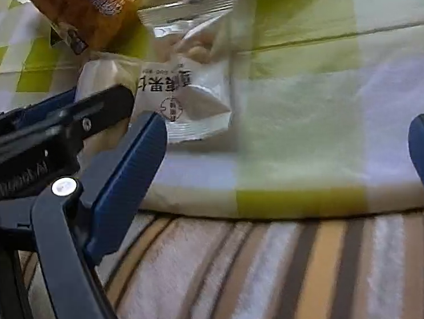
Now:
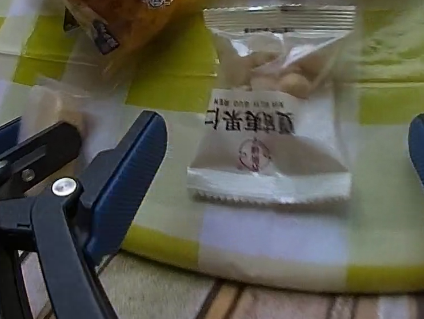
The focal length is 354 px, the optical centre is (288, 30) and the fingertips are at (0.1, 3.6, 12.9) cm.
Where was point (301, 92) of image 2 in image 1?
[203, 59]
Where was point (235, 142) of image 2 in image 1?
[158, 100]
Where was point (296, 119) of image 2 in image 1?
[194, 76]
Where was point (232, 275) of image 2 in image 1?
[161, 206]
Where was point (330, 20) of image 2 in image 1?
[219, 4]
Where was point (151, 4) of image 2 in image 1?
[105, 13]
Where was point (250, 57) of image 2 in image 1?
[166, 38]
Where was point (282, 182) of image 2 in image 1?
[189, 126]
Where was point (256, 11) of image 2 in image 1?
[172, 6]
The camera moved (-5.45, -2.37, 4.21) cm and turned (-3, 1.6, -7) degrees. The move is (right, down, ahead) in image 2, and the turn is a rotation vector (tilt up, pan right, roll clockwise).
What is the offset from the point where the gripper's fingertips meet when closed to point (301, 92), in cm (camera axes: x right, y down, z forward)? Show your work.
Same point in image 1: (203, 59)
Lens distortion: small
Corrected for the turn = (203, 59) rotated by (3, -1.6, 7) degrees = (191, 29)
Parallax in x = 191 - 301 = -110 px
Pixels from centre = 191 - 288 = -97 px
Depth = (focal length × move right - pixels from centre × move ahead) / parallax = (354 × (-5.45) - (-97) × 4.21) / (-110) = (-1929.3 - (-408.37)) / (-110) = -1520.93 / (-110) = 13.8 cm
Right of the camera = (x - centre x) × depth / focal length = (301 - 288) × 13.8 / 354 = 0.5 cm
Down from the camera = (y - centre y) × depth / focal length = (92 - 30) × 13.8 / 354 = 2.4 cm
From the fingertips = (right, down, depth) - fingertips = (0.5, 2.4, 13.8) - (0.1, 3.6, 12.9) = (0.4, -1.2, 0.9) cm
Is that point where the fingertips would close? maybe
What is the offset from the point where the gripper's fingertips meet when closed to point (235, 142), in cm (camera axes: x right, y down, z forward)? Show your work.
Same point in image 1: (158, 100)
Lens distortion: too large to triangulate
Depth ≈ 12.9 cm
Right of the camera ≈ -2.0 cm
Down from the camera ≈ 4.3 cm
From the fingertips = (right, down, depth) - fingertips = (-2.0, 4.3, 12.9) - (0.1, 3.6, 12.9) = (-2.1, 0.7, 0.0) cm
Is that point where the fingertips would close? maybe
